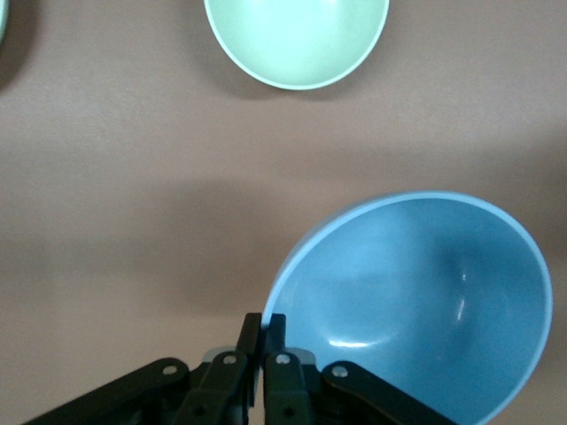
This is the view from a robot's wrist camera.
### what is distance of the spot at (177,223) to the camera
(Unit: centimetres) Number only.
33.1

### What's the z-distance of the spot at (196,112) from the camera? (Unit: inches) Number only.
12.2

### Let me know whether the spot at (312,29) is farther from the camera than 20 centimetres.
yes

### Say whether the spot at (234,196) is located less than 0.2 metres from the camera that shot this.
no

